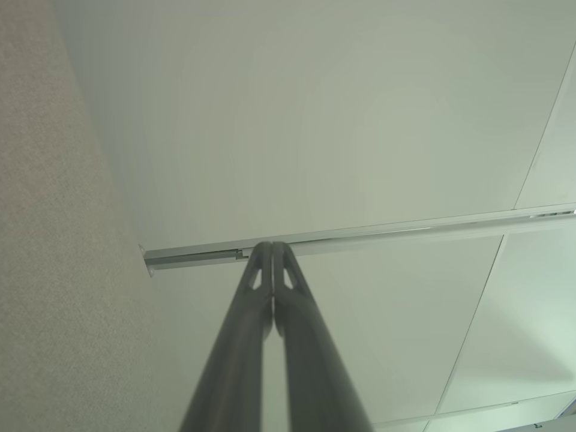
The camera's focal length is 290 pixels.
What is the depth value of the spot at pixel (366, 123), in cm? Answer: 65.1
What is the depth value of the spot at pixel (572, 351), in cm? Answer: 115.7
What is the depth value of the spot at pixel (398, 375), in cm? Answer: 108.5
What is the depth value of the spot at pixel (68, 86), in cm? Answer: 26.1
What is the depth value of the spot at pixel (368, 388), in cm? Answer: 109.7
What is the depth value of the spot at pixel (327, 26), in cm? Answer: 55.4
